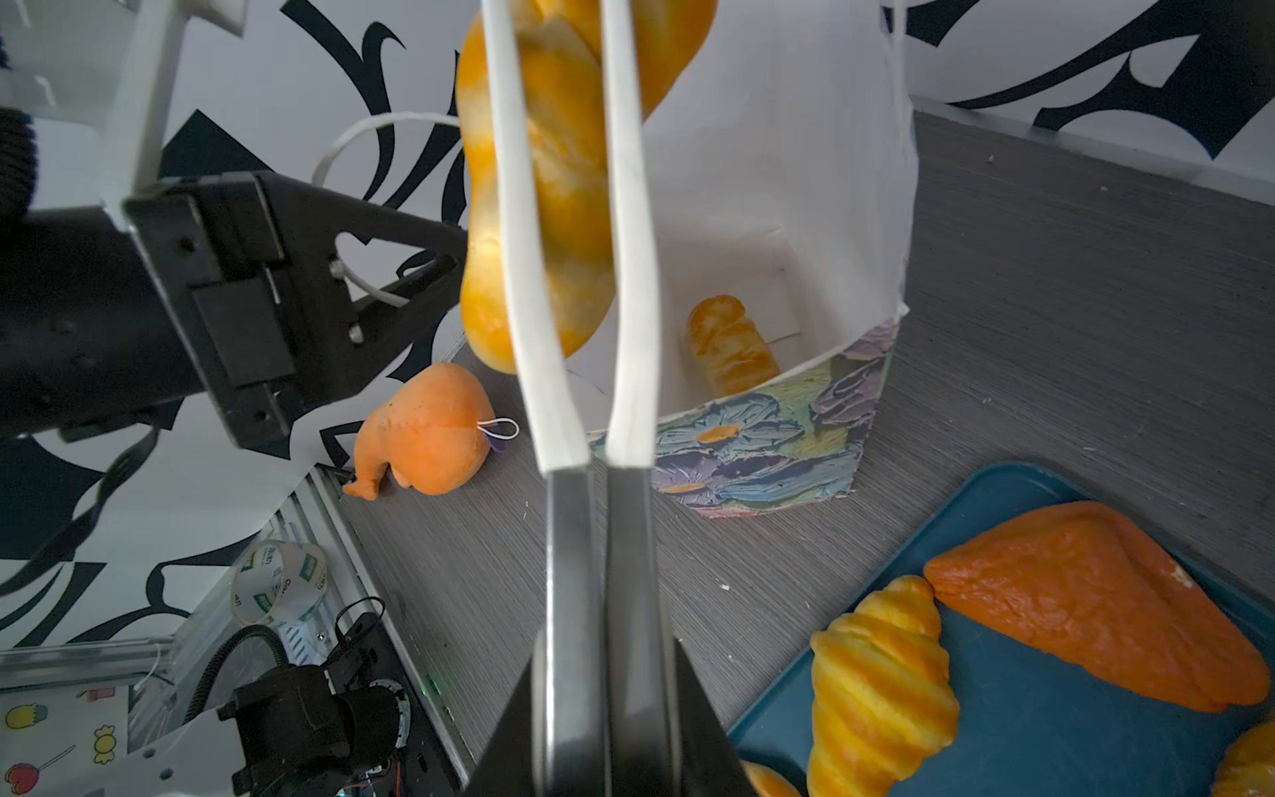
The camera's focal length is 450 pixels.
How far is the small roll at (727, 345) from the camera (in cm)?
35.7
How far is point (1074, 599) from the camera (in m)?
0.250
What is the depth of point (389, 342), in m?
0.166
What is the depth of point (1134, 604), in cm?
24.1
